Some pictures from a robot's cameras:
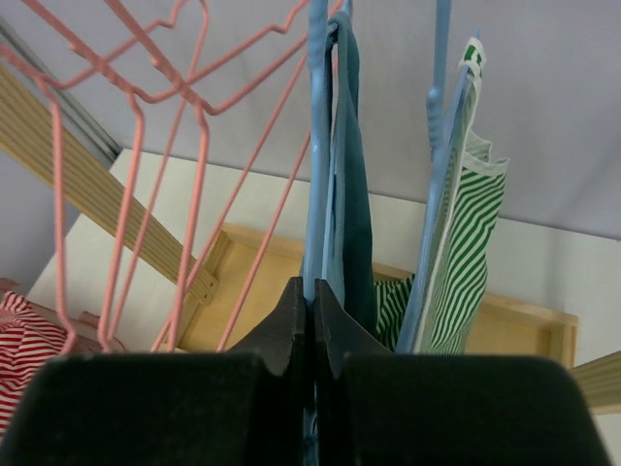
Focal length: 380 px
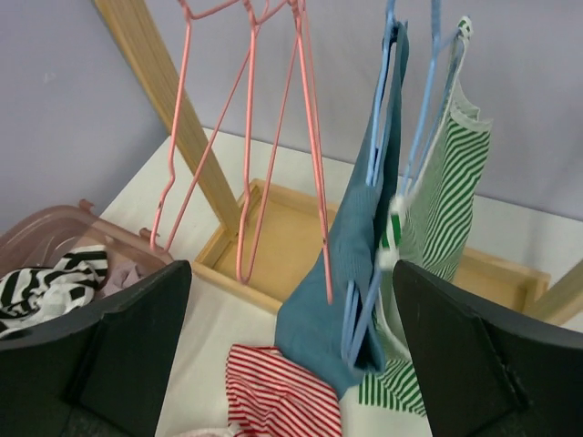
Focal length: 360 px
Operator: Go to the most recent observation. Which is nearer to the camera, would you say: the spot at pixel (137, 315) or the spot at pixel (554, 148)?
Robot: the spot at pixel (137, 315)
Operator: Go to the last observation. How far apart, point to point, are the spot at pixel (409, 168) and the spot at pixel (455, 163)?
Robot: approximately 274 mm
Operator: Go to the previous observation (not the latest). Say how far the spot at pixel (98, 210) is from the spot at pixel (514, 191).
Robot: approximately 569 mm
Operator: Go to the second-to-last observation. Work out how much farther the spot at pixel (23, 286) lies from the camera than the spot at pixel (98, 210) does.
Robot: approximately 369 mm
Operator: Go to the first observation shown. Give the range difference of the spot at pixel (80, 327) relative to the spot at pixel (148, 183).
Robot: approximately -248 mm
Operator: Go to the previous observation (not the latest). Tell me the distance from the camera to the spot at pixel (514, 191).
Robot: approximately 584 mm
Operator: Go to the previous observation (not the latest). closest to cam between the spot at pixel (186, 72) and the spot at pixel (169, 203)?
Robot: the spot at pixel (186, 72)
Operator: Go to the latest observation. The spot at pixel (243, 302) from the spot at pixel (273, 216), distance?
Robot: approximately 196 mm
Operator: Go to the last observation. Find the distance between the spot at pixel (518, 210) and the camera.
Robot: approximately 693 mm
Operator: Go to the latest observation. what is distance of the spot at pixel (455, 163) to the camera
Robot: approximately 472 mm
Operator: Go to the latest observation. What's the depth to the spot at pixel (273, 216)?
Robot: approximately 766 mm
